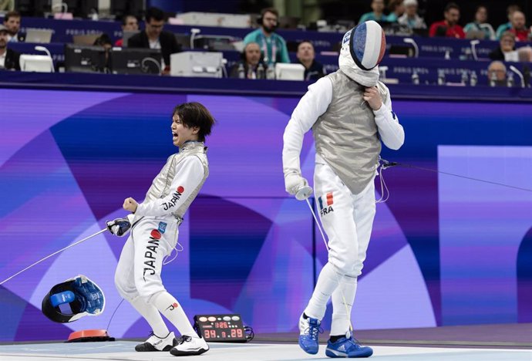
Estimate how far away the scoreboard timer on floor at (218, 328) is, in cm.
1169.5
